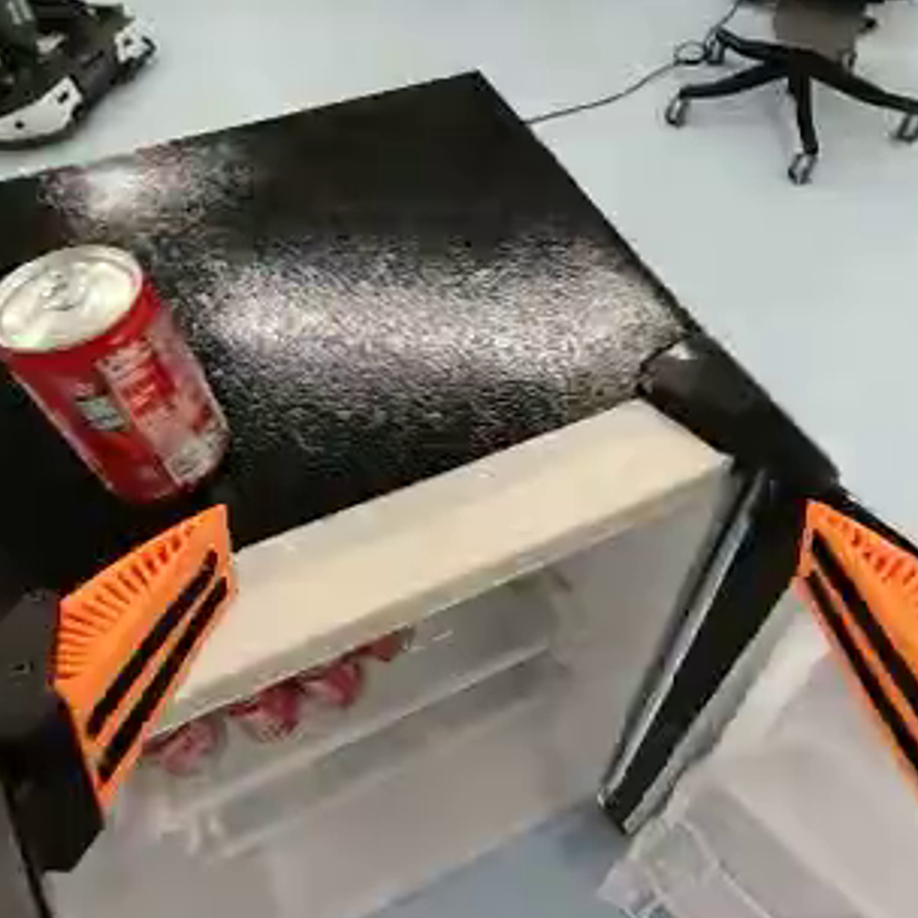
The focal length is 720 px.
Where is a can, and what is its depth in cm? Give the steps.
Position in the image: (140, 403)
Edges: (29, 263), (207, 477)
Span in the image = √((207 − 29)² + (477 − 263)²) = 278 px
Physical span ≈ 11.1 cm
Depth = focal length × physical span / span in the image = 720 × 11.1 / 278 = 28.7 cm
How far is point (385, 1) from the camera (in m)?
2.499
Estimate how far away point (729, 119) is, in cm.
201.4
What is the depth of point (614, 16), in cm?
242.6
